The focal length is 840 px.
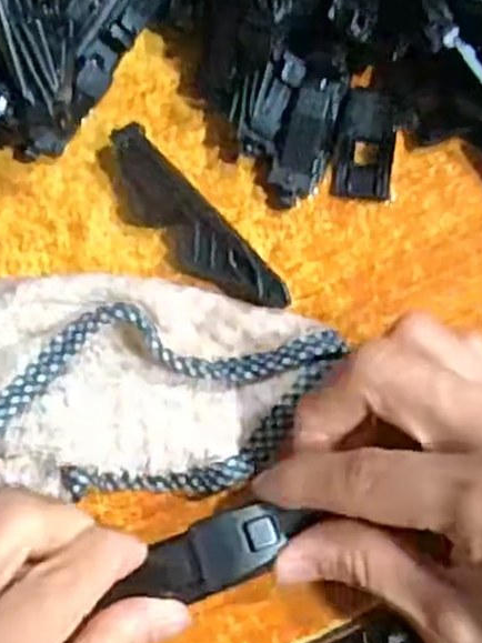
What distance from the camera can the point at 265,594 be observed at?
257mm

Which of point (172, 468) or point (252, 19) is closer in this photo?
point (172, 468)

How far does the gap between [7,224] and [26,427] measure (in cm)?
7.5

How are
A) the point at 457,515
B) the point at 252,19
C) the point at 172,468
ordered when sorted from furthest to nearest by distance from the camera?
the point at 252,19 → the point at 172,468 → the point at 457,515

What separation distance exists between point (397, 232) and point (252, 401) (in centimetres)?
7.5

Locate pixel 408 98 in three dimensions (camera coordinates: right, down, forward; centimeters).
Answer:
(5.8, -7.8, 28.3)

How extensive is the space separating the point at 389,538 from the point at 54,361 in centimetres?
11.1

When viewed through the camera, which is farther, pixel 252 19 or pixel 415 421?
pixel 252 19

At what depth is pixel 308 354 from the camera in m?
0.26

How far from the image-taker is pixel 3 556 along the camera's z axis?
216 mm

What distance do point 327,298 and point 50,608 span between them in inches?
4.89

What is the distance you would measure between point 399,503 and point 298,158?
4.79 inches

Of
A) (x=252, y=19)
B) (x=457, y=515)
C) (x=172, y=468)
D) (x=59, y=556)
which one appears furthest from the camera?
(x=252, y=19)

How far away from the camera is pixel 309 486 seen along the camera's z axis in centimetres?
22.5

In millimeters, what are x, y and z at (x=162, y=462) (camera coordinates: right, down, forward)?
(-23, 41, 253)

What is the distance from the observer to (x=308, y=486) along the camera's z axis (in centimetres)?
22.5

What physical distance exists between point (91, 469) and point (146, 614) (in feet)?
0.14

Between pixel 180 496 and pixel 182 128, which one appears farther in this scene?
pixel 182 128

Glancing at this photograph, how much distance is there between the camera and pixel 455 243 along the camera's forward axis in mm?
278

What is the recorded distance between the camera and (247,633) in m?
0.26

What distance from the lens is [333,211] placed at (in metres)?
0.28

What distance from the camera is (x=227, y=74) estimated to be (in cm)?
28.6

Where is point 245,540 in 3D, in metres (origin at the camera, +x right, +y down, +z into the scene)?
(0.002, 0.060, 0.240)
